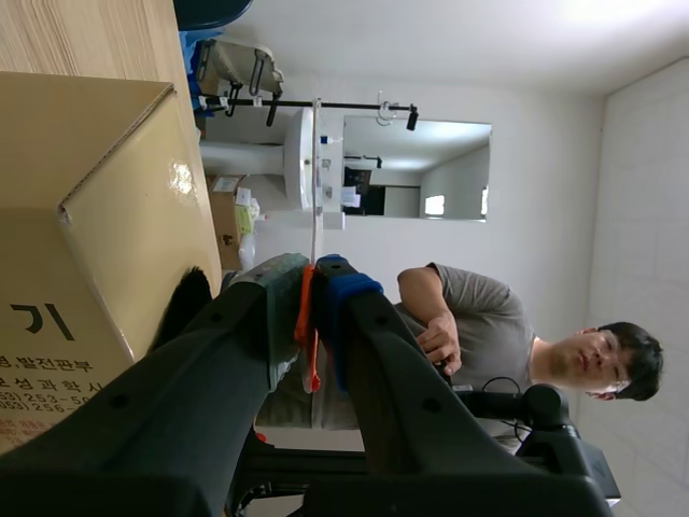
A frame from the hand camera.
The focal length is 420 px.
**Depth to pixel (407, 223), please. I need it in cm.**
approximately 251 centimeters

**Depth to pixel (337, 219), please. I need it in cm.**
approximately 226 centimeters

**Depth to pixel (242, 133), please. I need it in cm.**
approximately 239 centimeters

